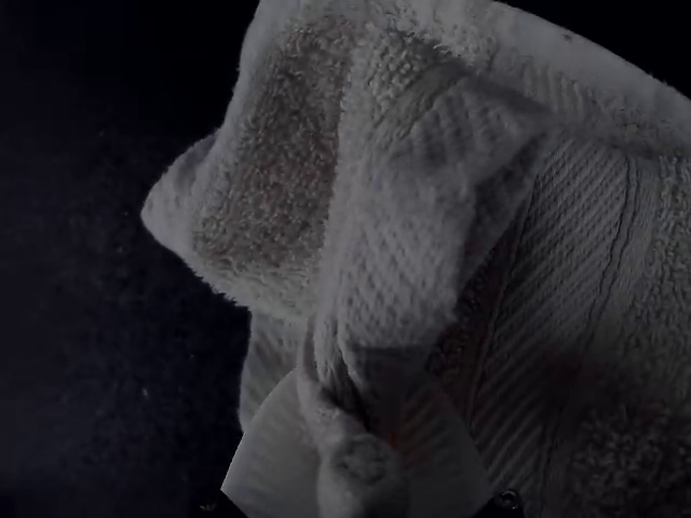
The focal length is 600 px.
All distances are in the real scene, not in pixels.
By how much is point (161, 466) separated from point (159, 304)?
68 mm

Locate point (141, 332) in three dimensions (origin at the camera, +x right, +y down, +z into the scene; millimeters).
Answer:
(-82, 24, 217)

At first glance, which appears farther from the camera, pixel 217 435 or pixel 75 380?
pixel 75 380

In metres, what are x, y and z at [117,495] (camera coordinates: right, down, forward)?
(-0.113, 0.108, 0.245)

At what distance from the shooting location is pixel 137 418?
0.738 feet

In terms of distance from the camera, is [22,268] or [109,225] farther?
[22,268]

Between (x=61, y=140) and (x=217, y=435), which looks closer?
(x=217, y=435)

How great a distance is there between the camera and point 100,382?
0.240m

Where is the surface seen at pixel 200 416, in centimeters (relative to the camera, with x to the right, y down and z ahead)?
(-5.4, 5.2, 20.0)

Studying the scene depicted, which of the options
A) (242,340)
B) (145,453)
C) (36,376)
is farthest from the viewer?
(36,376)

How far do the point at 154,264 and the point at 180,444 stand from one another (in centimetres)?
6.8

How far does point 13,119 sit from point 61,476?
215 mm

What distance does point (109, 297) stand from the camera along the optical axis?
0.229 meters

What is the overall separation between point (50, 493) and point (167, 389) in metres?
0.178

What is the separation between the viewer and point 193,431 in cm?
20.3

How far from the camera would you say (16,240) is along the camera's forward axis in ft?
0.956

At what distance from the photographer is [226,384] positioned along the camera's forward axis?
0.624 ft

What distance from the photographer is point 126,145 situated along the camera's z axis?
216mm

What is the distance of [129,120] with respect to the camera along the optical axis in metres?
0.215

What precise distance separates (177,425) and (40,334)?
0.126 m

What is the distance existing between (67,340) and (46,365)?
0.036 meters

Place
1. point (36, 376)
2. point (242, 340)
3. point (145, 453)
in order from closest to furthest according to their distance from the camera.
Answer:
point (242, 340) → point (145, 453) → point (36, 376)

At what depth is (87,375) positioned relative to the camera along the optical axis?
0.812 feet
